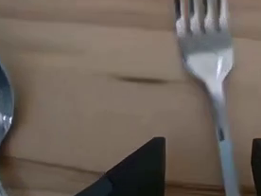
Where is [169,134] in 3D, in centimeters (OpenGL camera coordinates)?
(1.6, -1.5, -12.1)

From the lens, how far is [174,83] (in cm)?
12.4

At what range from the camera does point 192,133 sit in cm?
12.0

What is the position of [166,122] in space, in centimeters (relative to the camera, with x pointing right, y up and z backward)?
(1.5, -1.0, -12.2)

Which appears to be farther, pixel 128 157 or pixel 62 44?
pixel 62 44

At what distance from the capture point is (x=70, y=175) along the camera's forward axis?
124mm

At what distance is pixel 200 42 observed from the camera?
0.12 m

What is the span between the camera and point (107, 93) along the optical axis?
128 millimetres

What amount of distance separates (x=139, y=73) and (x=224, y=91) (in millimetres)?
36

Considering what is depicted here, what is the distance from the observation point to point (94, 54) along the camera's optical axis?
132 mm

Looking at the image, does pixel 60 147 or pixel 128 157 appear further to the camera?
pixel 60 147

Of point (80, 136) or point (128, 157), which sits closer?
point (128, 157)

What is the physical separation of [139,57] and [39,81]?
1.64 inches

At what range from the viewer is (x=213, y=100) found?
0.12m

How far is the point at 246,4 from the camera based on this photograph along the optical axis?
0.412ft

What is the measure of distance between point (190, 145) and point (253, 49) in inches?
1.88

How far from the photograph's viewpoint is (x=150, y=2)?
132 mm

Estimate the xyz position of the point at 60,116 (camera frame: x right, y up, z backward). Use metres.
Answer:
(-0.027, -0.008, -0.129)

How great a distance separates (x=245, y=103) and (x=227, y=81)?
0.01 m

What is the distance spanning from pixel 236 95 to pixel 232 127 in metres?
0.01

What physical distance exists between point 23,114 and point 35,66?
20mm
